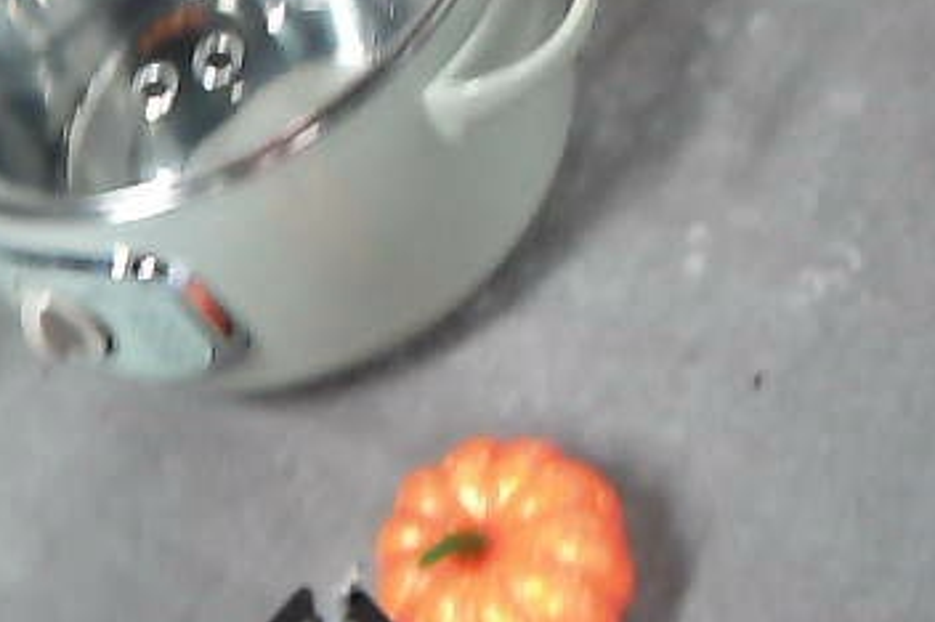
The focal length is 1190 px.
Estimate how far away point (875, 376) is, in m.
0.402
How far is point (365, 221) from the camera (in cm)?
39.3
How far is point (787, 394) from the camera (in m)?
0.410
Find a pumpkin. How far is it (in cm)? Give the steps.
Position in the image: (508, 562)
Edges: (375, 568), (636, 568)
Size in pixels = 636 - 375 = 261 px
Actual size ~ 8.0 cm
Depth = focal length * actual size / size in pixels = 1190 * 8.0 / 261 = 36.5 cm
